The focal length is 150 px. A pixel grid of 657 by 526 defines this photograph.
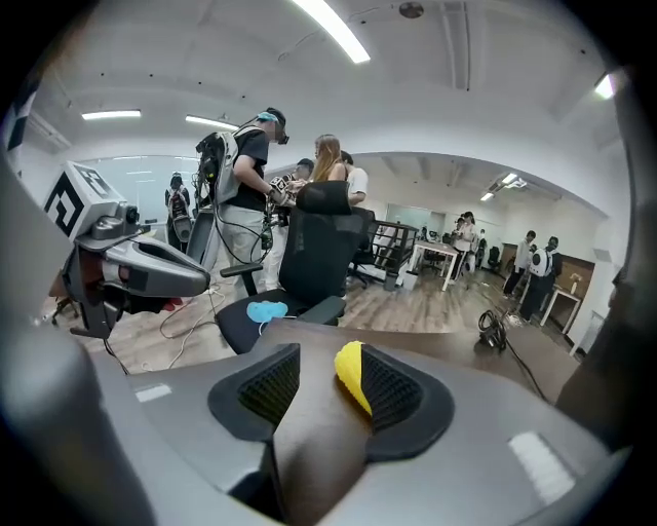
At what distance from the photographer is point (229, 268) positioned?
75.6 cm

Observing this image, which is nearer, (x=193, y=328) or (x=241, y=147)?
(x=241, y=147)

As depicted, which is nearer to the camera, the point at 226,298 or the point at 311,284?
the point at 311,284

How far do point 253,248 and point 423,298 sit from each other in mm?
2283

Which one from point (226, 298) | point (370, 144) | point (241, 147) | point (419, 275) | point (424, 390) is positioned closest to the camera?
point (424, 390)

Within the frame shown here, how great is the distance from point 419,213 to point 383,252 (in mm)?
2429

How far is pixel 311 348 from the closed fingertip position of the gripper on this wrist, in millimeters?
138

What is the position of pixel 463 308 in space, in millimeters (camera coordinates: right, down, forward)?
(1994, 627, 1821)

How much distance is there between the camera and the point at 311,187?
808mm

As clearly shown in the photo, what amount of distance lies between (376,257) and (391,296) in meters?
0.76

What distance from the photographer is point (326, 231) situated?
0.79 m

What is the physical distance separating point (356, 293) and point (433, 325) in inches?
40.70

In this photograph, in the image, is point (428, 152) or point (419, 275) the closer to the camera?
point (428, 152)

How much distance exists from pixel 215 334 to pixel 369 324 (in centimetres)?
140.2

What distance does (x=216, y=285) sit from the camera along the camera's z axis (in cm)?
179.8

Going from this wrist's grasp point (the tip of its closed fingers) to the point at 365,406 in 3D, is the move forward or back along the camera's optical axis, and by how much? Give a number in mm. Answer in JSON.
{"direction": "forward", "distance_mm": 23}

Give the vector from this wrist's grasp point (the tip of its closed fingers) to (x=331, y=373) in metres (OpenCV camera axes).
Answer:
(0.011, 0.089, 0.076)

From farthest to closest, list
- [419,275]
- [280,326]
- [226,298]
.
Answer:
[419,275], [226,298], [280,326]

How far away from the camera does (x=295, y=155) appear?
298.7 cm

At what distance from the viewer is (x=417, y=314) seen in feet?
5.43

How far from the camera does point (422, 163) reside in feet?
11.38

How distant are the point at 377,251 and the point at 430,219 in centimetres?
253.2

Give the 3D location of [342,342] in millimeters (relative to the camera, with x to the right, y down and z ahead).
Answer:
(24, 127, 242)

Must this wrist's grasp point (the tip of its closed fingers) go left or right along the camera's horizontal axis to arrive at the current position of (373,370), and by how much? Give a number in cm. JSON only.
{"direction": "right", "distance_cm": 3.8}

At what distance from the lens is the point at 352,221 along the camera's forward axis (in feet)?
2.35

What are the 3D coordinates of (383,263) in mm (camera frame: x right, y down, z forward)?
(938, -43, 2545)

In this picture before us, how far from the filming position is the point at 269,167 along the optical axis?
11.354 ft
